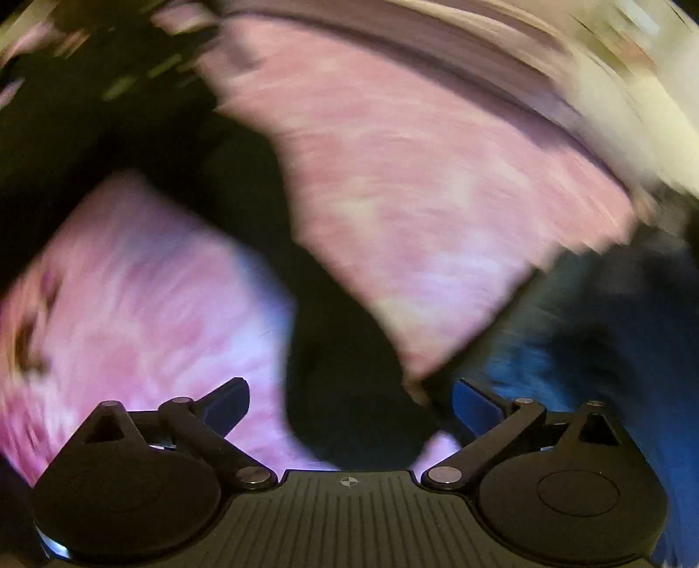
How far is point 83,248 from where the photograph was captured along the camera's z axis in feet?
0.83

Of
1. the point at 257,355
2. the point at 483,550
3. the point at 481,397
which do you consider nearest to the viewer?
the point at 483,550

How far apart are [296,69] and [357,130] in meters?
0.17

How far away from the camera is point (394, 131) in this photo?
37.1 centimetres

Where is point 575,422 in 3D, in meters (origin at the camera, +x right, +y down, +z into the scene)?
(0.065, 0.033, 0.069)

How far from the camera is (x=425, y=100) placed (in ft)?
1.37

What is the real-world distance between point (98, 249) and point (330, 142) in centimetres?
28.5

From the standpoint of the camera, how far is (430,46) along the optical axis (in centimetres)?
42.1

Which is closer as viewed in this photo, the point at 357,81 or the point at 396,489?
the point at 396,489

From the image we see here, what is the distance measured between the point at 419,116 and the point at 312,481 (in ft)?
1.55

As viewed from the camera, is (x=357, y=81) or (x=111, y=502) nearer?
(x=111, y=502)

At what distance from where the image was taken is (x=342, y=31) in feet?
1.54

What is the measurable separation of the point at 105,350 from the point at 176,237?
5.05 inches

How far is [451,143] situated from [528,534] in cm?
45.9

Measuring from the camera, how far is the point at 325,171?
32.7 cm

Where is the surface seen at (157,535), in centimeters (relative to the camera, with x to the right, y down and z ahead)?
(-3.0, 3.7, 3.5)

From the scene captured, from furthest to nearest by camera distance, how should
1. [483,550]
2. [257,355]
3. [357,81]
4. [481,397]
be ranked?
[357,81], [257,355], [481,397], [483,550]

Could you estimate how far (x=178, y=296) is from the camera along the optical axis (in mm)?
264

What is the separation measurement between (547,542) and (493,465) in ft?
0.09

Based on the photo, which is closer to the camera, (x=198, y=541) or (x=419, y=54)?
(x=198, y=541)

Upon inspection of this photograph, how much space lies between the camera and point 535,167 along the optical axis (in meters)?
0.42

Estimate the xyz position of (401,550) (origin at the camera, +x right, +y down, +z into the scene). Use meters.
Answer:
(0.009, 0.038, 0.038)

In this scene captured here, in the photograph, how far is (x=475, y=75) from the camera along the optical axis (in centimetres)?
42.4
